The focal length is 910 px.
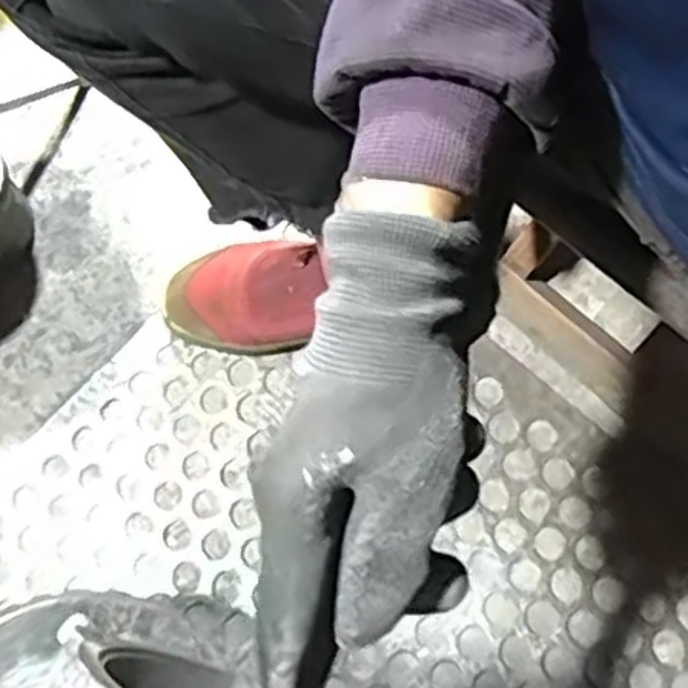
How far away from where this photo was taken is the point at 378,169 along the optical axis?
30.5cm

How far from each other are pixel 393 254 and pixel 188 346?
39.5 centimetres

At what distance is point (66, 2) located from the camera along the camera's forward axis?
0.36 m

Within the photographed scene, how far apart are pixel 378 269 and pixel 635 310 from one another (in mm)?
423

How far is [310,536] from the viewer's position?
0.30 metres

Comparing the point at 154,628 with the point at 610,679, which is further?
the point at 610,679

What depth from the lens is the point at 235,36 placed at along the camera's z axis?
1.264 feet

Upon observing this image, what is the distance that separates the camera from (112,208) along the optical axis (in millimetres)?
706

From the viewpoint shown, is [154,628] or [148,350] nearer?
[154,628]

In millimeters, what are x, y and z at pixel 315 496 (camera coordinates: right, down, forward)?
(-9, 46, 297)

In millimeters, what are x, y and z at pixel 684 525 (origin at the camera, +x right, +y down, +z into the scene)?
(227, 117, 632)

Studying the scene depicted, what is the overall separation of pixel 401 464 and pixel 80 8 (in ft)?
0.75

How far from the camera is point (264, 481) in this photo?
0.31 meters

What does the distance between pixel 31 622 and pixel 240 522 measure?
0.521 feet

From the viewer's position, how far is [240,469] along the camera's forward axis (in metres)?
0.65

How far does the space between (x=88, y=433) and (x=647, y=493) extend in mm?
389

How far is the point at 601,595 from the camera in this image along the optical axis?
24.67 inches

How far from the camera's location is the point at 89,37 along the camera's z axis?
0.39m

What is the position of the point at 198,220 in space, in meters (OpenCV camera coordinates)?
(-0.112, -0.098, 0.693)

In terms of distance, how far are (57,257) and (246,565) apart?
26.7cm
